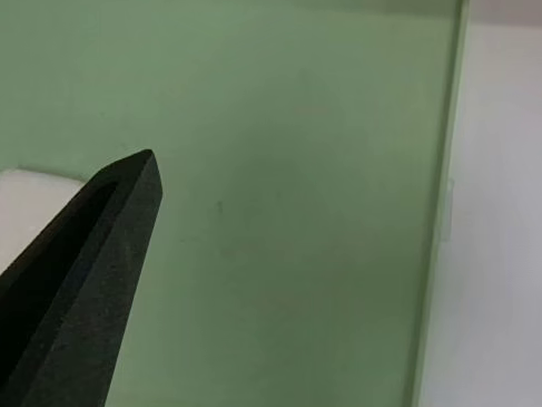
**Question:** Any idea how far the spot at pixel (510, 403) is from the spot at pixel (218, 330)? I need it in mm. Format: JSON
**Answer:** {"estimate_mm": 136}

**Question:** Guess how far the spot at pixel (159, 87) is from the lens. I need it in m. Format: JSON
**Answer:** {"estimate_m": 0.391}

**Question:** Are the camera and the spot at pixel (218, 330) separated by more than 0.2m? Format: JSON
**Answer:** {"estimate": true}

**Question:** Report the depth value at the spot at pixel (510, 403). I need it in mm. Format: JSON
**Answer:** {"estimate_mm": 302}

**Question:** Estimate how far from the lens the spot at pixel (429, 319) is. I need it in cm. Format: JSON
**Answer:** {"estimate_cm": 32.1}

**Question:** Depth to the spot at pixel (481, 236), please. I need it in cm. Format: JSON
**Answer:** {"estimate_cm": 32.6}

